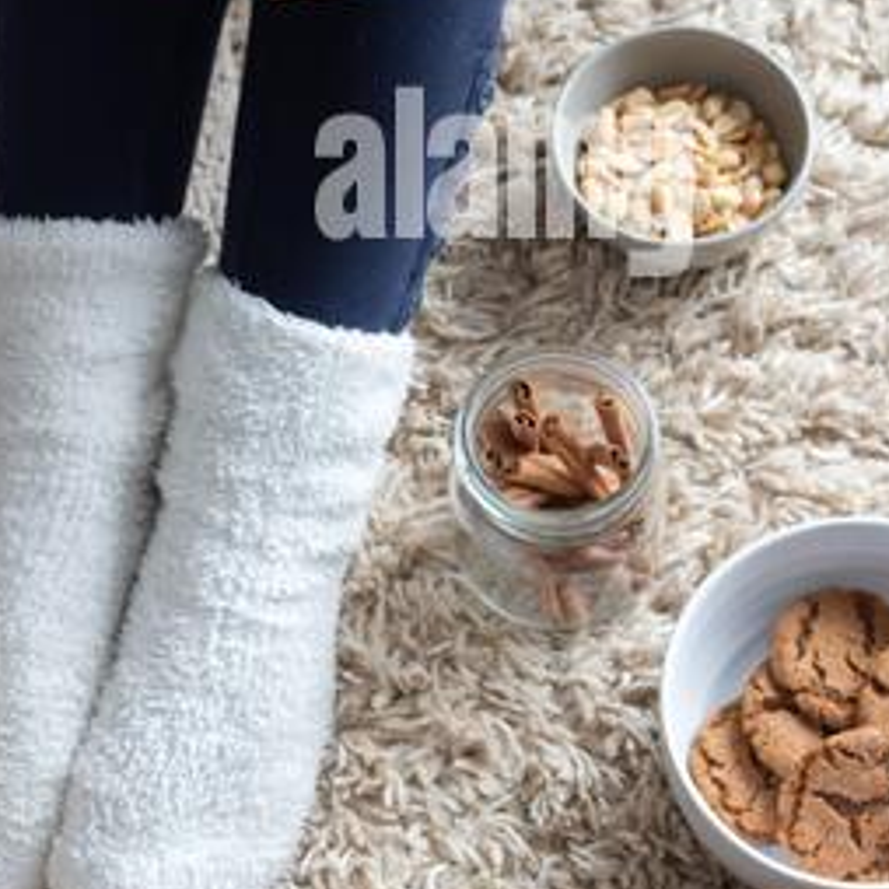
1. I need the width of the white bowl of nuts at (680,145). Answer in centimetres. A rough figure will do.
roughly 11 centimetres
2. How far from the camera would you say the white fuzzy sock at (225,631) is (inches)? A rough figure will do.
roughly 60 inches
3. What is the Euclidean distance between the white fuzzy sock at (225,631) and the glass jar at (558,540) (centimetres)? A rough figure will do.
roughly 14 centimetres
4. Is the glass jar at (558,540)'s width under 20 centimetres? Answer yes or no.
yes
